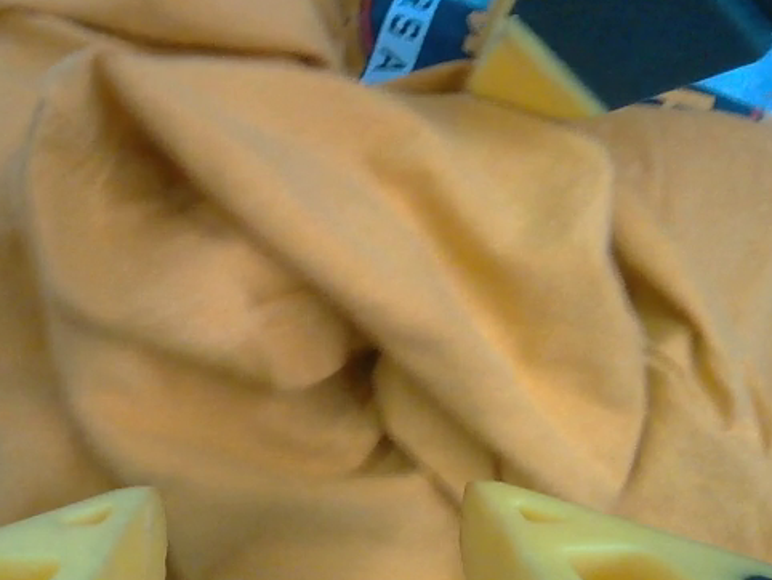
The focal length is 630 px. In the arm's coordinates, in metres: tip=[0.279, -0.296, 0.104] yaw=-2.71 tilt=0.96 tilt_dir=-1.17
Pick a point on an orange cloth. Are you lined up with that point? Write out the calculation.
Orange cloth: pixel (111, 236)
Going straight down, the gripper lands at: (298, 559)
Error right in the picture ≈ -0.040 m
Error up in the picture ≈ 0.057 m
Picture right, in the arm's axes = (cos(yaw), sin(yaw)) = (cos(-2.71), sin(-2.71)) = (-0.908, -0.418)
Picture up, in the arm's axes = (-sin(yaw), cos(yaw)) = (0.418, -0.908)
Move = error right × picture right + error up × picture up = -0.040 × (-0.908, -0.418) + 0.057 × (0.418, -0.908) = (0.060, -0.035) m
Goal = tip + move = (0.279, -0.296) + (0.060, -0.035) = (0.339, -0.331) m
Distance to move = √(0.060² + (-0.035)²) = 0.069 m
Lined up (within 0.02 m)? 0.069 ≥ 0.02, so no
